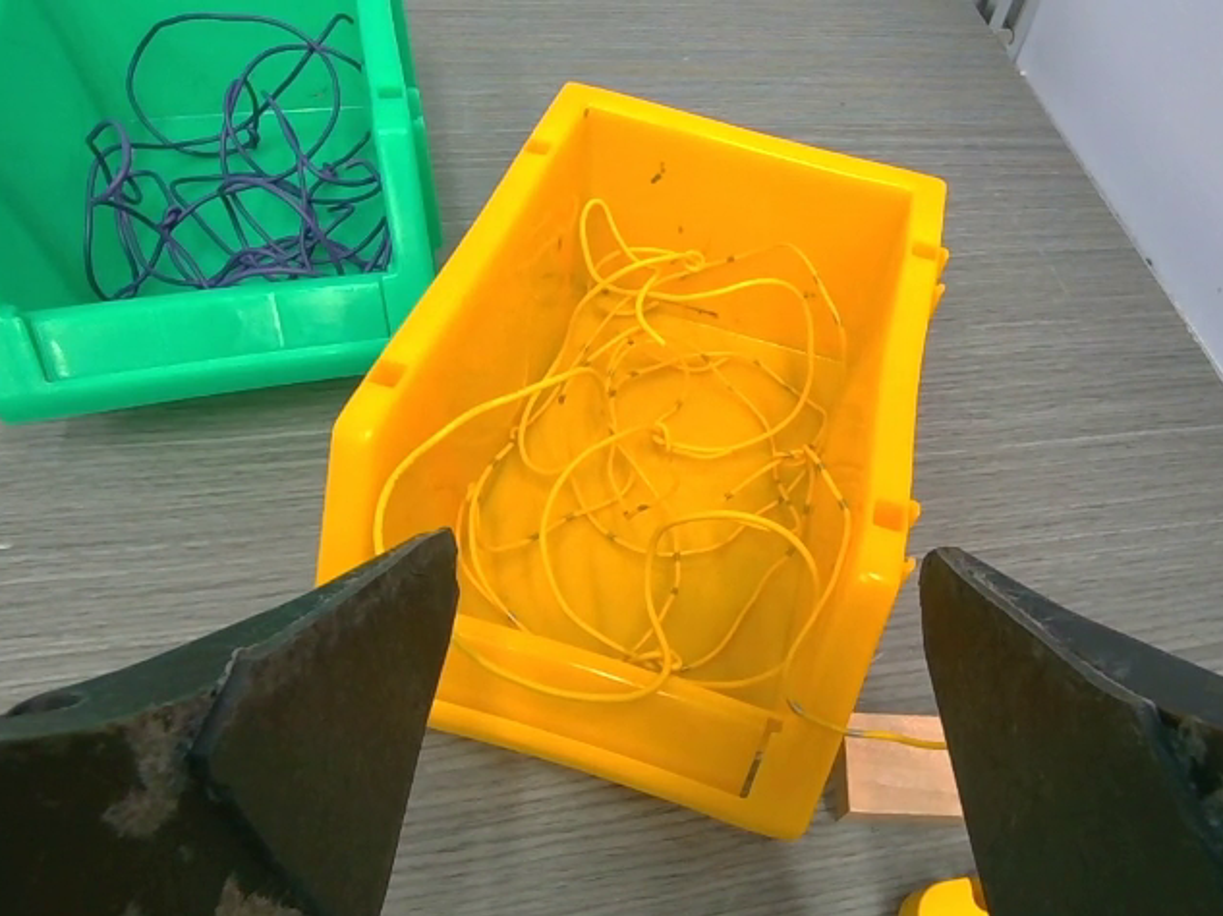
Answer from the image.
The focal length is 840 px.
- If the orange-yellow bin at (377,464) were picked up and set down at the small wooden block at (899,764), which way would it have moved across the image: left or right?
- right
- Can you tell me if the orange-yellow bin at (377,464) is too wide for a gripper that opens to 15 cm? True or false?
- false
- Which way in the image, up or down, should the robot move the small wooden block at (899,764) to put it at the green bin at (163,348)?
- up
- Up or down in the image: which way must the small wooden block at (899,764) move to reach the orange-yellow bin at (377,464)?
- up
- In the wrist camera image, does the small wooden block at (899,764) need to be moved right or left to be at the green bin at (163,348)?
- left
